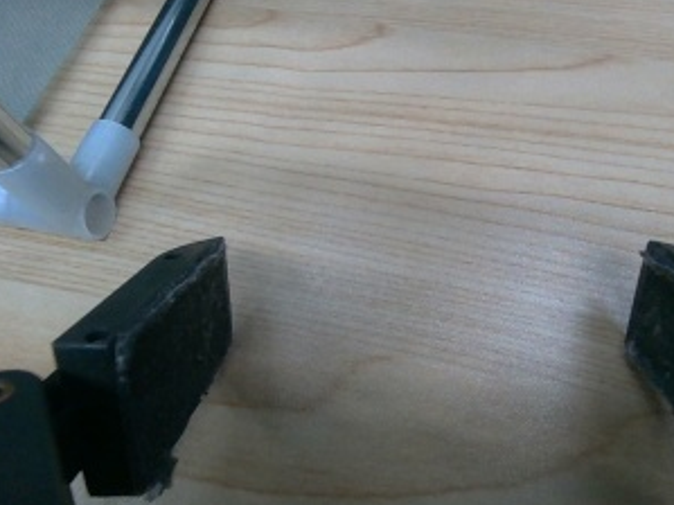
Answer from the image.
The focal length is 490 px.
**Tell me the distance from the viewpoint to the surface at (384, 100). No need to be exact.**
0.13 m

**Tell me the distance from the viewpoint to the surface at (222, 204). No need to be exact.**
0.12 m

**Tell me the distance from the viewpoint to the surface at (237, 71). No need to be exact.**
0.14 m

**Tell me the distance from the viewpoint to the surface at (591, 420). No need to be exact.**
0.09 m

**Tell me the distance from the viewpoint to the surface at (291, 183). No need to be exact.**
0.12 m

